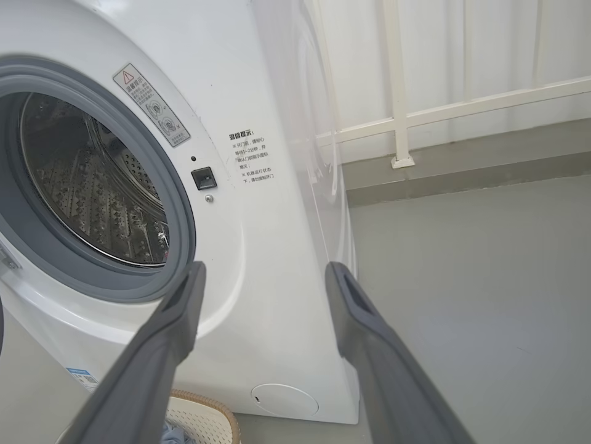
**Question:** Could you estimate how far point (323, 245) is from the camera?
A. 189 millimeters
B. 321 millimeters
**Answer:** B.

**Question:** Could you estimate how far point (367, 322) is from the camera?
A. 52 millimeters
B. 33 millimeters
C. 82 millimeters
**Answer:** C.

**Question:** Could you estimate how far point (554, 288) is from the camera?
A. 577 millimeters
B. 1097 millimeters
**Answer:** A.

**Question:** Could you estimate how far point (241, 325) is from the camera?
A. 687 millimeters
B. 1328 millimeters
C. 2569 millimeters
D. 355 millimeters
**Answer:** D.

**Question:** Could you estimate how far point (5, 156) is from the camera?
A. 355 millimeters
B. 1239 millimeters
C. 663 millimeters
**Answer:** A.

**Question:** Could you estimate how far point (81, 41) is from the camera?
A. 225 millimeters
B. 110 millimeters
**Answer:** A.

